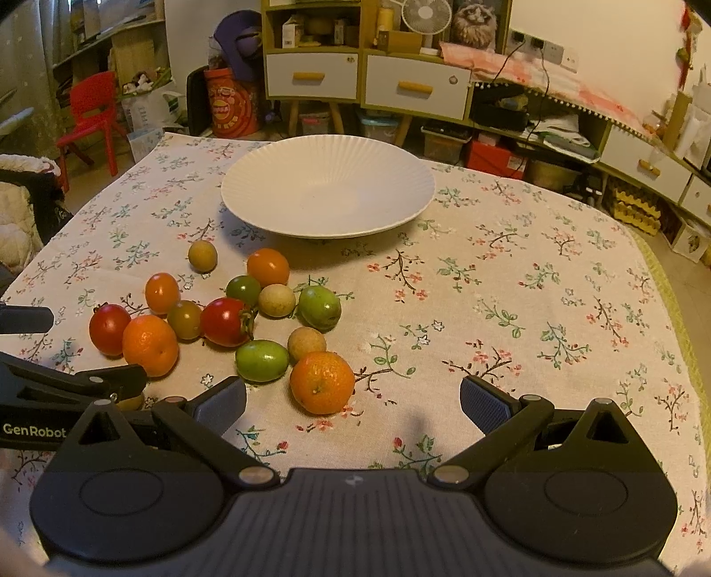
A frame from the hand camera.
Measured from the camera, the point at (154, 185) is 382 mm away.
Of the point at (398, 513) and the point at (233, 409), the one sitting further away is the point at (233, 409).
Between the point at (219, 257) and the point at (244, 298), the greater distance from the camera belongs to the point at (219, 257).
Of the point at (587, 283) and the point at (93, 363), nearest the camera position is the point at (93, 363).
distance from the point at (244, 298) to the point at (154, 185) is roughly 293 mm
